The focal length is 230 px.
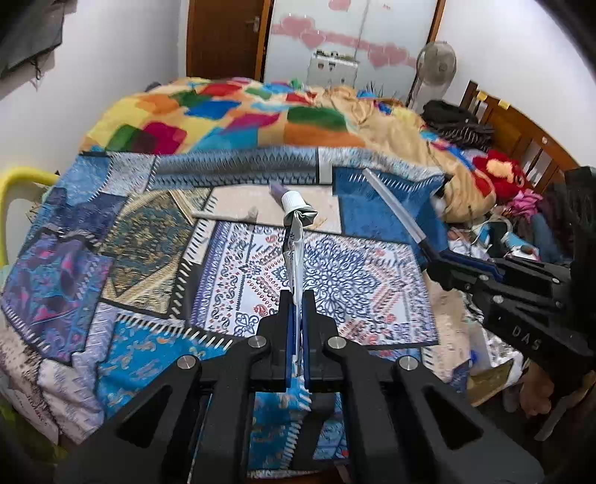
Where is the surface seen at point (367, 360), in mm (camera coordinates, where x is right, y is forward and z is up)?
(23, 66, -40)

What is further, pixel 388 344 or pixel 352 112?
pixel 352 112

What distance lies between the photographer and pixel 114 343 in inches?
7.39

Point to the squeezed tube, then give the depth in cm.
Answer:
(294, 238), 13.4 cm

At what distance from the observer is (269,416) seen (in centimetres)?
18.3

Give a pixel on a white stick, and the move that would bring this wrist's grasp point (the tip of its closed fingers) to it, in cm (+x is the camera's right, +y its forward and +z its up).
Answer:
(223, 215), offset (-11.1, 19.7, 7.2)

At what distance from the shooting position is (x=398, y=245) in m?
0.347

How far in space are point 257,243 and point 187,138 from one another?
1.232 feet

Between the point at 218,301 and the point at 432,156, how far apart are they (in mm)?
678

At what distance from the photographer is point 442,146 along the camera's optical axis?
2.265 ft

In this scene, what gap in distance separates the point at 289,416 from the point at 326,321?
176 mm

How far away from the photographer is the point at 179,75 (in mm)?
1884

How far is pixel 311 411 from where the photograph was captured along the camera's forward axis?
0.617ft

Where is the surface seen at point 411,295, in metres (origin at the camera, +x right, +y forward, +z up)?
(0.160, 0.290, -0.077)

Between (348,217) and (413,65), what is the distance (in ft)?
7.435

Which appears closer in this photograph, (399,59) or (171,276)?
(171,276)

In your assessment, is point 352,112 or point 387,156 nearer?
point 387,156

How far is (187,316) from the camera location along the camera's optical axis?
0.230m

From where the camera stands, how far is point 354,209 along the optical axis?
1.262 feet

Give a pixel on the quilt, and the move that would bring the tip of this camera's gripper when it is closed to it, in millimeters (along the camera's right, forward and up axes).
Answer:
[142, 343], offset (-179, 68, -84)
